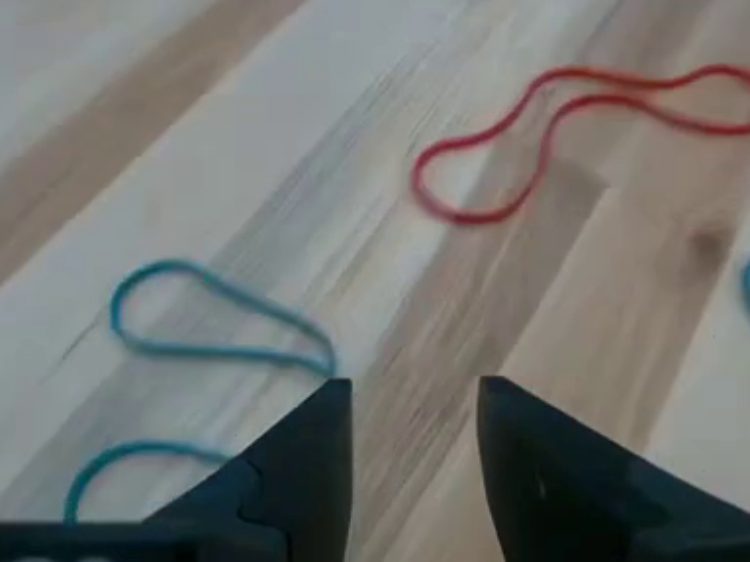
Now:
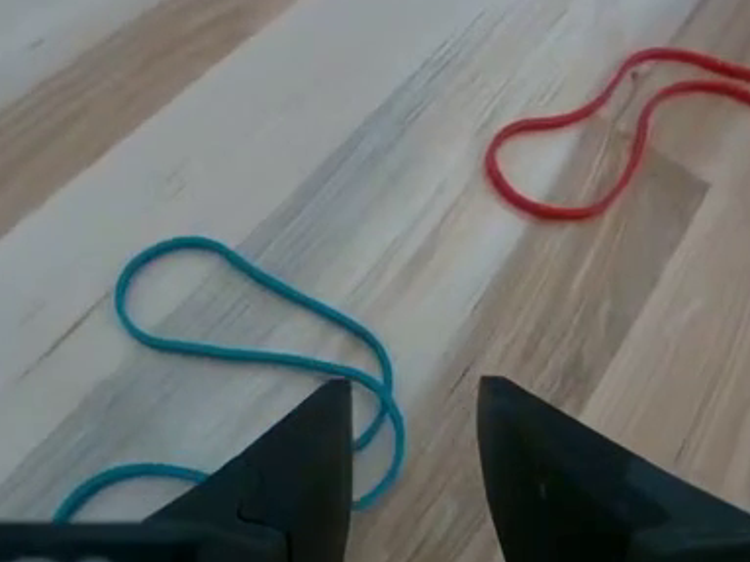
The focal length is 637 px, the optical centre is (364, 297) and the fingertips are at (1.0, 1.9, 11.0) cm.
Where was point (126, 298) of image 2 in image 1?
[119, 312]
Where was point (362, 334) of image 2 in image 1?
[311, 330]
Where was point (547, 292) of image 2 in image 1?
[465, 285]
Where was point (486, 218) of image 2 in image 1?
[413, 226]
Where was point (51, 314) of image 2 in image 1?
[61, 328]
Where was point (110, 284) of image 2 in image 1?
[106, 302]
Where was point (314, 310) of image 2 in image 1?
[270, 312]
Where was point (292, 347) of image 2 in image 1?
[254, 343]
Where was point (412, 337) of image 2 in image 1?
[352, 329]
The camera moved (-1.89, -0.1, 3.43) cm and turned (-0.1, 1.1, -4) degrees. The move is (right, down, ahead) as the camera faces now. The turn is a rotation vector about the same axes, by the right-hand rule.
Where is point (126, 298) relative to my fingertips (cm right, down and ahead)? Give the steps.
Match in image 1: (119, 312)
Lens distortion: small
With the camera's turn undone = (119, 312) rotated by (0.1, -1.1, 4) degrees = (104, 293)
Disparity in x = 104 − 126 = -22 px
Pixels from centre = 104 − 364 = -260 px
Depth = (focal length × move right − pixels from centre × move ahead) ÷ disparity = (637 × (-1.89) − (-260) × 3.43) ÷ (-22) = (-1203.93 − (-891.8)) ÷ (-22) = -312.13 ÷ (-22) = 14.2 cm
Right of the camera = (x − centre x) × depth ÷ focal length = (126 − 364) × 14.2 ÷ 637 = -5.3 cm
Down from the camera = (y − centre y) × depth ÷ focal length = (298 − 297) × 14.2 ÷ 637 = 0.0 cm
Offset = (right, down, depth) − fingertips = (-5.3, 0.0, 14.2) − (1.0, 1.9, 11.0) = (-6.3, -1.9, 3.2) cm
Would the fingertips close on that exact spot? no
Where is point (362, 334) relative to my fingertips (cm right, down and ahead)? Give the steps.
Match in image 1: (311, 330)
Lens distortion: small
With the camera's turn undone = (311, 330) rotated by (0.1, -1.1, 4) degrees = (297, 325)
Disparity in x = 297 − 362 = -65 px
Pixels from centre = 297 − 364 = -67 px
Depth = (focal length × move right − pixels from centre × move ahead) ÷ disparity = (637 × (-1.89) − (-67) × 3.43) ÷ (-65) = (-1203.93 − (-229.81)) ÷ (-65) = -974.12 ÷ (-65) = 15.0 cm
Right of the camera = (x − centre x) × depth ÷ focal length = (362 − 364) × 15.0 ÷ 637 = 0.0 cm
Down from the camera = (y − centre y) × depth ÷ focal length = (334 − 297) × 15.0 ÷ 637 = 0.9 cm
Offset = (right, down, depth) − fingertips = (0.0, 0.9, 15.0) − (1.0, 1.9, 11.0) = (-1.0, -1.0, 4.0) cm
Would the fingertips close on that exact spot? no
